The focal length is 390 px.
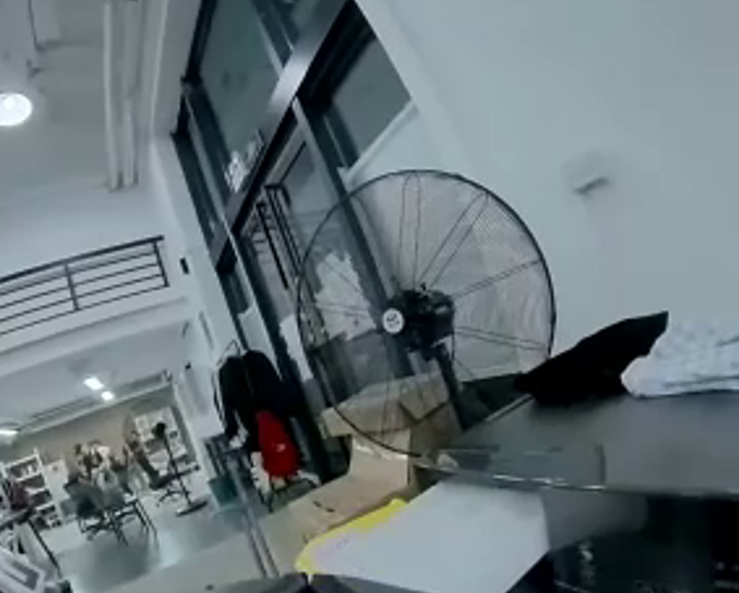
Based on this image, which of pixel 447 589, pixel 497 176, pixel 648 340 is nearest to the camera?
pixel 447 589

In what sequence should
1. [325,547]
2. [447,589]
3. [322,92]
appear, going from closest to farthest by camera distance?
[447,589] → [325,547] → [322,92]

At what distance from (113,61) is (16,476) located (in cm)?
527.9

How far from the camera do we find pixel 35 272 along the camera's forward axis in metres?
4.13

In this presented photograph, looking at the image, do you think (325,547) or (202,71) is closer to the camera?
(325,547)

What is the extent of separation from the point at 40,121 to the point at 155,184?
1.70 m

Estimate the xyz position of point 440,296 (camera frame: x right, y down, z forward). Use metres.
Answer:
(0.202, -0.002, 1.143)

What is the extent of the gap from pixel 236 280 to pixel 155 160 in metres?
2.09

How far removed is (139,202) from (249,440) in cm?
392.8

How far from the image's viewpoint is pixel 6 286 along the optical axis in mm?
3951

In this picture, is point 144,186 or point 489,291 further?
point 144,186

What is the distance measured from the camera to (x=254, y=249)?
3770 millimetres

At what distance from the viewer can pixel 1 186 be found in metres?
4.12

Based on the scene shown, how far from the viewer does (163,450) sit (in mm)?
4429

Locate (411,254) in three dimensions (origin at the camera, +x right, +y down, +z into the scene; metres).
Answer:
(0.120, -0.121, 1.158)

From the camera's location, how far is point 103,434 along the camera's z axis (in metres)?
4.24

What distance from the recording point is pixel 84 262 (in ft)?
14.79

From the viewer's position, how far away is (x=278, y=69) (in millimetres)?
2572

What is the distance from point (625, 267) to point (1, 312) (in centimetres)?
610.8

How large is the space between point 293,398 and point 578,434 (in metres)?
3.40

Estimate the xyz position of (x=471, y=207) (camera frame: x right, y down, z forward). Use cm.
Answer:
(25.7, -22.7, 101.7)

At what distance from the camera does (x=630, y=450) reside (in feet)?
0.92

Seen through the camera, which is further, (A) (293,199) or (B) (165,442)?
(B) (165,442)
